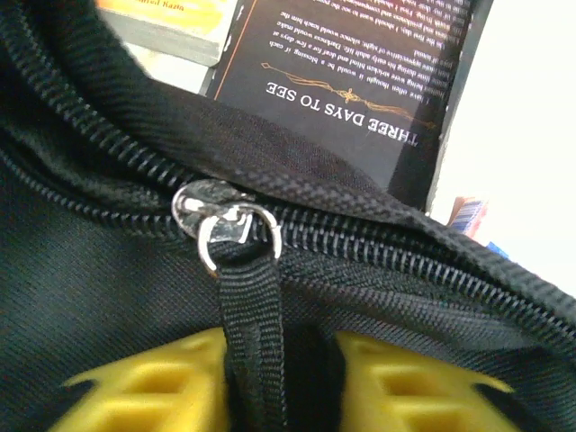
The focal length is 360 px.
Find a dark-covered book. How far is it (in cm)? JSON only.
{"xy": [353, 74], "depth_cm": 19.3}
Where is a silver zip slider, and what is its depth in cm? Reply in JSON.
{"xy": [212, 211], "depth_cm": 5.7}
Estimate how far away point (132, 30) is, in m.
0.179
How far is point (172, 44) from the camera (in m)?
0.183
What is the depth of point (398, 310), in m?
0.070
